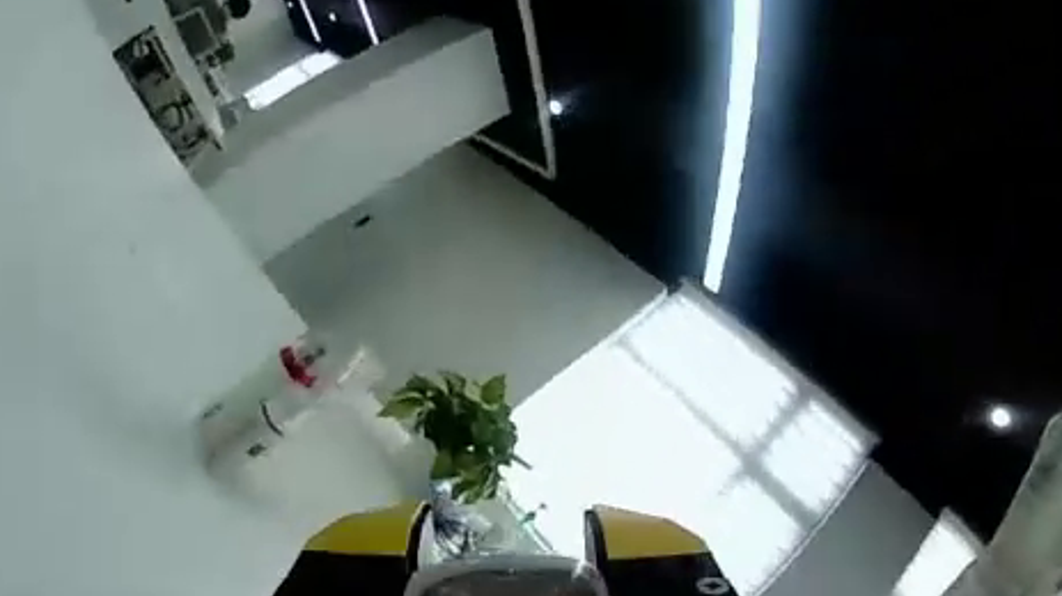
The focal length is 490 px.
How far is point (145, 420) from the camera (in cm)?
30.1
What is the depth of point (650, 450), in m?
2.503
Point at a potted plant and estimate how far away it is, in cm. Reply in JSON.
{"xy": [457, 411], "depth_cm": 117.2}
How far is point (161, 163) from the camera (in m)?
0.750
